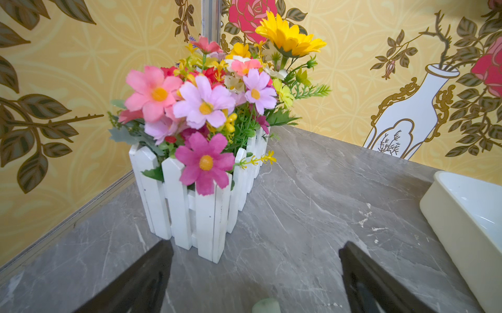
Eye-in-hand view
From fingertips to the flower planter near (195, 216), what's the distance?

Approximately 10 centimetres.

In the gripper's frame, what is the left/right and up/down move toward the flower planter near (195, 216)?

Left by 6 centimetres, then down by 5 centimetres.

